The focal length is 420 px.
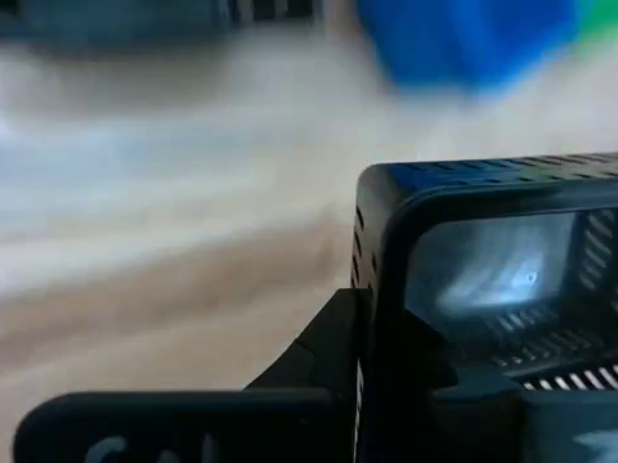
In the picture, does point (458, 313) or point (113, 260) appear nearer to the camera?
point (458, 313)

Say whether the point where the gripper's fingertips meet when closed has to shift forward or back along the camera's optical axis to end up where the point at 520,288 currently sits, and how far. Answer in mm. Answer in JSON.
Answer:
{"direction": "forward", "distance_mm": 30}

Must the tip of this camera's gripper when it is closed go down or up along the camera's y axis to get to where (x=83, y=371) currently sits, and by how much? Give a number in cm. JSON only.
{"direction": "down", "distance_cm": 3.7}

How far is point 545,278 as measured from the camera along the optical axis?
139mm

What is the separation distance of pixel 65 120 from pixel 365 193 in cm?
13.3

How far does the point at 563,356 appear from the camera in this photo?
15.1cm

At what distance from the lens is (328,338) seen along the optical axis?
7.5 cm

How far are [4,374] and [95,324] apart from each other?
3.5 centimetres

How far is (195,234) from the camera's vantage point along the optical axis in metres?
0.194

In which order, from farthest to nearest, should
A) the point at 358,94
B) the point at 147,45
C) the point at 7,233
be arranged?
the point at 358,94
the point at 147,45
the point at 7,233

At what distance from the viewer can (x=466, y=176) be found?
0.086 metres

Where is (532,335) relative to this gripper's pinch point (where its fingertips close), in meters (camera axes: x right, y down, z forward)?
(0.068, 0.017, 0.038)

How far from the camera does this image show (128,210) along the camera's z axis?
17.9 centimetres

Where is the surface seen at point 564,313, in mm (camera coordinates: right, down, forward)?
(92, 29, 147)

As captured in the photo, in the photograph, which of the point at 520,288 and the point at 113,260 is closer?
the point at 520,288

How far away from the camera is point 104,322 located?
0.176 metres

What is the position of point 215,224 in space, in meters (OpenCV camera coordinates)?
(-0.044, -0.003, 0.199)

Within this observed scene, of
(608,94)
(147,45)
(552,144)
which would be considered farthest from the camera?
(608,94)

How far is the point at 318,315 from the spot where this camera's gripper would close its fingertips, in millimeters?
24

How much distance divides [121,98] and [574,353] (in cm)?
20.6

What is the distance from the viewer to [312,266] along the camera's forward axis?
0.748ft

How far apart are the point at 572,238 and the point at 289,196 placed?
13.0cm

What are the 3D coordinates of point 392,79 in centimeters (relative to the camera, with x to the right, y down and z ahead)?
(5.0, -9.2, 25.1)

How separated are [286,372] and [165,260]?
0.139 metres

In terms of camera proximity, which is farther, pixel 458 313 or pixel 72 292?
pixel 72 292

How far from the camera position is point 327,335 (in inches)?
3.03

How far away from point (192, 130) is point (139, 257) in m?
0.062
